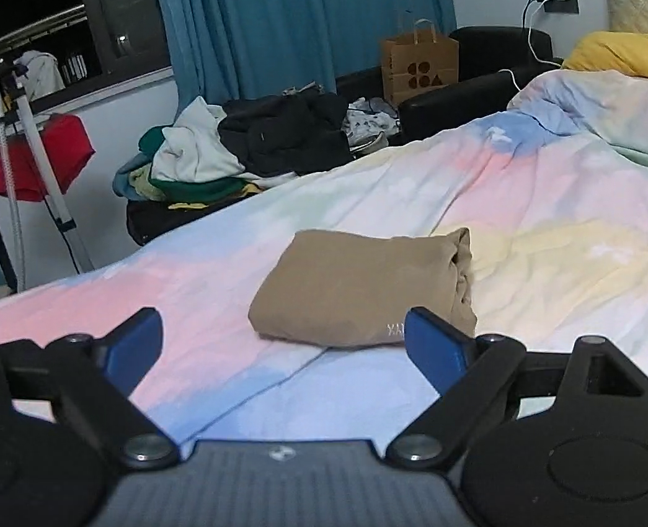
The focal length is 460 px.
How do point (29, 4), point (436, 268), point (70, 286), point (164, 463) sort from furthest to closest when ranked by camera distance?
1. point (29, 4)
2. point (70, 286)
3. point (436, 268)
4. point (164, 463)

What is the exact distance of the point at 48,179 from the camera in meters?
1.12

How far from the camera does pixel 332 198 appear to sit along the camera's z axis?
79.2 cm

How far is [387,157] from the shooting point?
2.925 feet

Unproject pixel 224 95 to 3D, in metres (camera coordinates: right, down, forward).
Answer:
(-0.393, -0.662, 1.710)

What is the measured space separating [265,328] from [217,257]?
0.728 feet

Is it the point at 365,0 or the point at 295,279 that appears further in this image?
the point at 365,0

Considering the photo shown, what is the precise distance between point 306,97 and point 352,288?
1104 millimetres

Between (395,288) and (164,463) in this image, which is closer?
(164,463)

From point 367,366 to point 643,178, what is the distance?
57.4 cm

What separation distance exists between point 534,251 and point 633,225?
16.7 cm

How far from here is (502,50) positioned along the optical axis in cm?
152.8

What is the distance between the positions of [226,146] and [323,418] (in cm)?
113.1

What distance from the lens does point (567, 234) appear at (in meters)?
0.58

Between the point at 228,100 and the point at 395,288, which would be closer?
the point at 395,288

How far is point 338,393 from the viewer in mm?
440

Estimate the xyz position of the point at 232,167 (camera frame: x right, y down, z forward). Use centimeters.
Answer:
(-27.3, -28.4, 133.5)

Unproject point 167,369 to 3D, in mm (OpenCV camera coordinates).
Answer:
(-181, 128, 509)

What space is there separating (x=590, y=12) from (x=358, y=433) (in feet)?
5.17

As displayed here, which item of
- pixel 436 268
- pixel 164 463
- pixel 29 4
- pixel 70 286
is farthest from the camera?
pixel 29 4

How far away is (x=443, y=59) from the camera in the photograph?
1.67 metres

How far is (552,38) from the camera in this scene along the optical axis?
1444 mm

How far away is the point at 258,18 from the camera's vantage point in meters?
1.62
